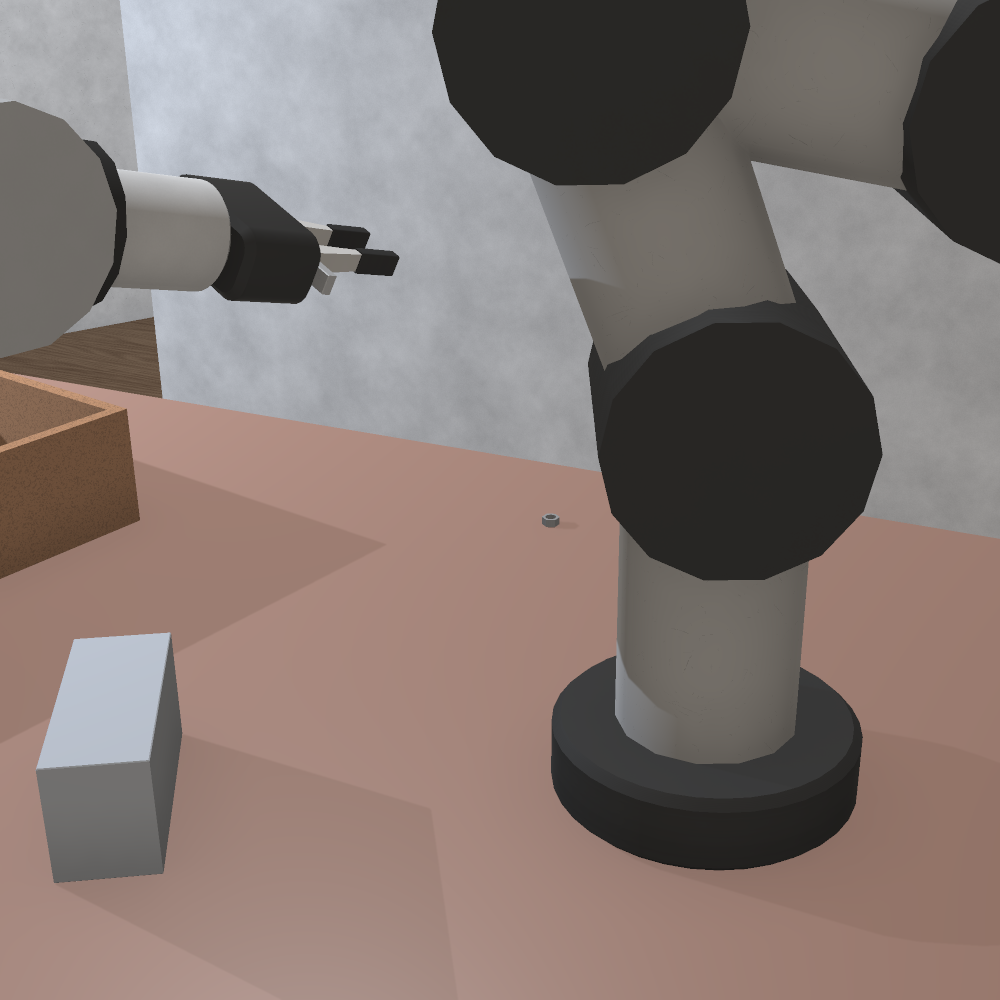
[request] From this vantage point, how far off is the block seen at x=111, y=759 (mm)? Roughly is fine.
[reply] 575
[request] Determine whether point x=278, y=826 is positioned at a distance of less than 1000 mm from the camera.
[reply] Yep.
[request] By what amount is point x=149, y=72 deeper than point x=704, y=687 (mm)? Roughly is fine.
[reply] 856
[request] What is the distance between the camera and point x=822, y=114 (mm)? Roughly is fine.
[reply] 513
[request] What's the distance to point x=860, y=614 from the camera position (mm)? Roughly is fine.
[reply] 796
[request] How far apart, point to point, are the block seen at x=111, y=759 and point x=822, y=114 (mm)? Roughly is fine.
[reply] 363
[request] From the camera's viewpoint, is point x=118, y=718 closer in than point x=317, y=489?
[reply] Yep.
